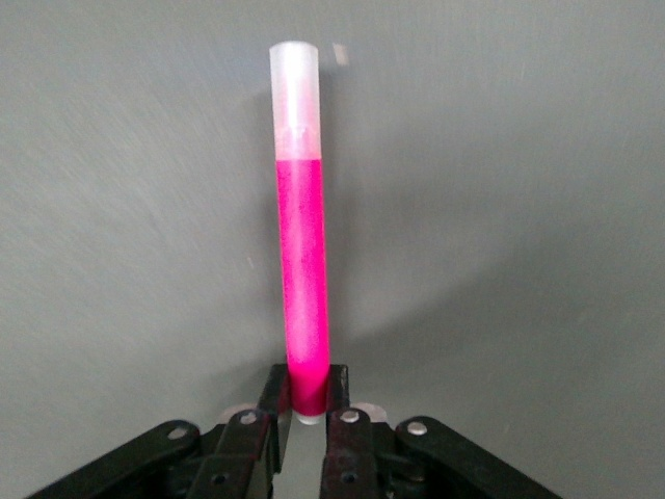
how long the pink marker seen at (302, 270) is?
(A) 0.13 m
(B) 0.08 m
A
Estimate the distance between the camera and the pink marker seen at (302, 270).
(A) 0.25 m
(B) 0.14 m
B
